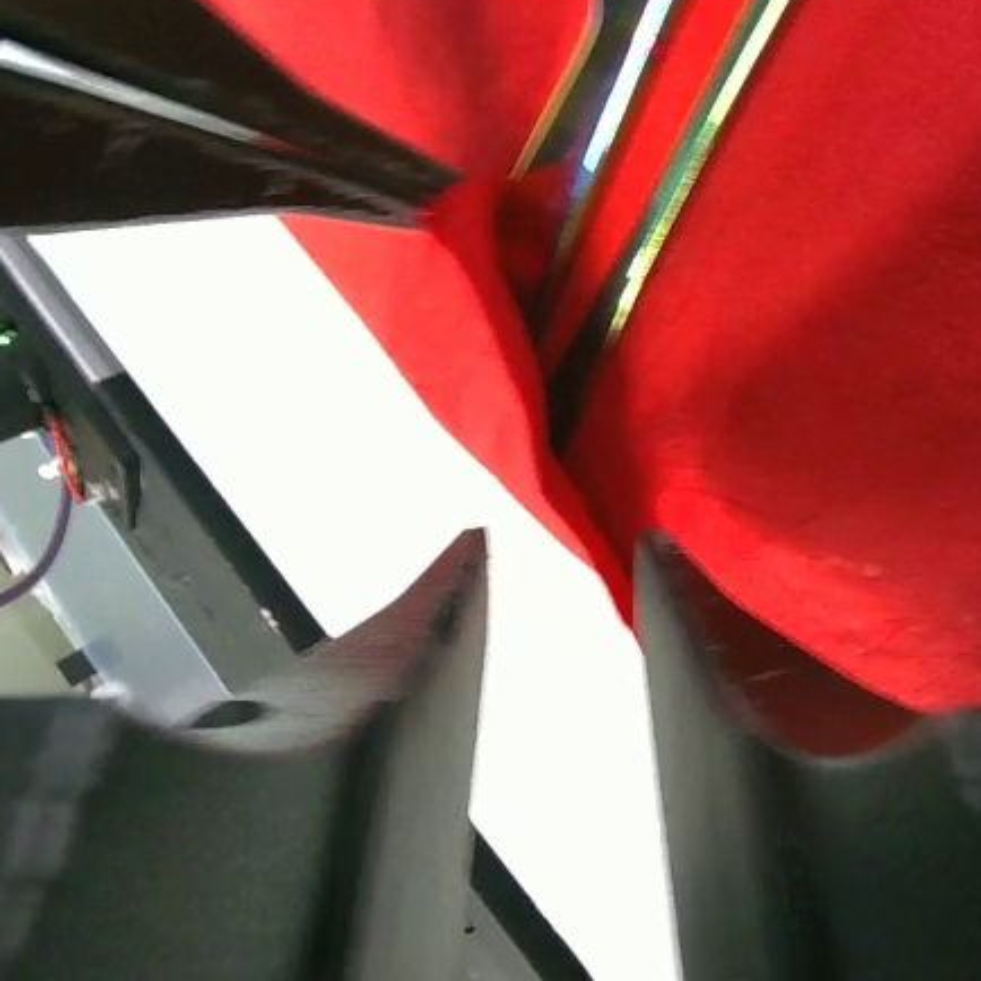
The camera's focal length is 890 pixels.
Moving the napkin at 923,349 the least distance sideways to touch a side border, which border, right or left, would it touch?
=> right
Is the right half of the image free of the part of the napkin at 923,349?
=> no
